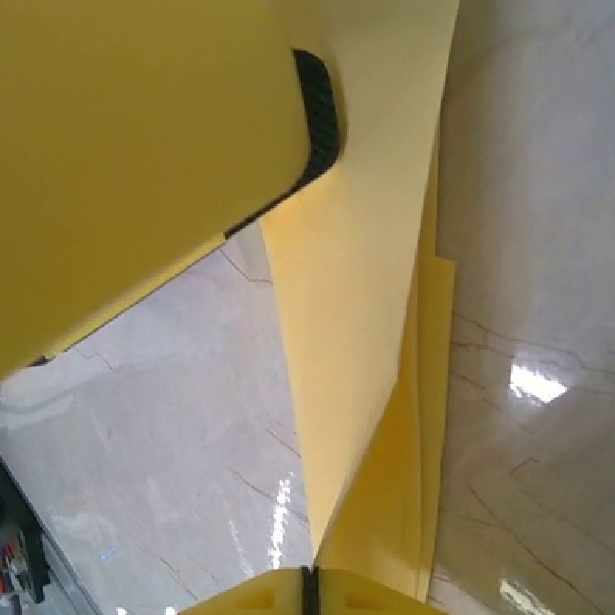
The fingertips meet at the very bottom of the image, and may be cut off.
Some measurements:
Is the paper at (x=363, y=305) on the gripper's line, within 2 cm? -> No.
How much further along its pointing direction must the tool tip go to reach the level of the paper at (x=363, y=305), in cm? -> Still 2.0 cm.
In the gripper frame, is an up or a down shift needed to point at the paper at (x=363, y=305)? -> Go up.
